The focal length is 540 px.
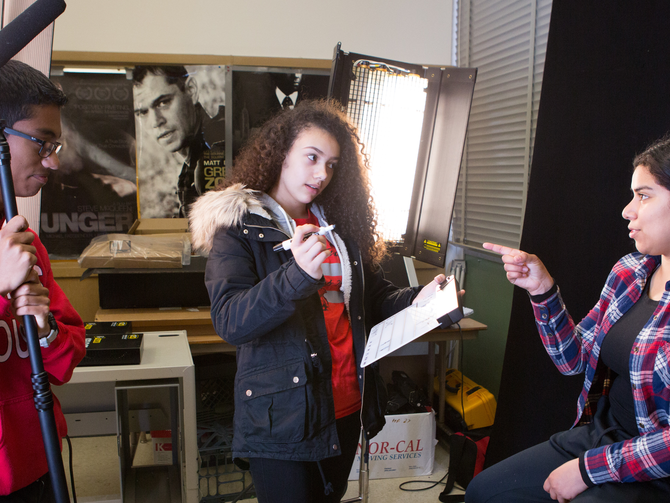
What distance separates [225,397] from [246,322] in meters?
1.54

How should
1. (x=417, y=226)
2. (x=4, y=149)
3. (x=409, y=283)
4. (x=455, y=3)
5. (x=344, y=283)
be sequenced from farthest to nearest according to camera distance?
(x=455, y=3), (x=409, y=283), (x=417, y=226), (x=344, y=283), (x=4, y=149)

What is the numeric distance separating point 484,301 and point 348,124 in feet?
6.26

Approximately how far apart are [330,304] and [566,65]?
146 centimetres

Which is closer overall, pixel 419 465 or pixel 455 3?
pixel 419 465

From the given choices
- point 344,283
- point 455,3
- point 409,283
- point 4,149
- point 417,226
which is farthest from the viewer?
point 455,3

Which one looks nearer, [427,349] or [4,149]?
[4,149]

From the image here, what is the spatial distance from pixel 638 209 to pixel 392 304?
65 cm

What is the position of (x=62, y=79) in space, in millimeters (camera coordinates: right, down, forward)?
(-1388, -875, 2707)

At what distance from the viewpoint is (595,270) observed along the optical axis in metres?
1.97

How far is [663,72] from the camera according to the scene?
1.74 m

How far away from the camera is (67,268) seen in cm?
268

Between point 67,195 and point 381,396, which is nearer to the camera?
point 381,396

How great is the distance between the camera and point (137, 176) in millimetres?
2807

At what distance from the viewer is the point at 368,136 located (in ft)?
6.84

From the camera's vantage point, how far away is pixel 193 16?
9.46ft

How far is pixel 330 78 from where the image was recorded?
2.26m

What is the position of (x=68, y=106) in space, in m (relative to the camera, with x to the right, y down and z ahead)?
(-1.36, -0.74, 2.72)

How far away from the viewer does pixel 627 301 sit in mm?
1366

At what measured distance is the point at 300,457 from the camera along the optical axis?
3.97 ft

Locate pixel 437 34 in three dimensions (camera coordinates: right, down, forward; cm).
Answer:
(62, -130, 326)

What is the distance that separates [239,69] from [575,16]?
161cm

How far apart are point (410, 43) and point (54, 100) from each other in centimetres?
265
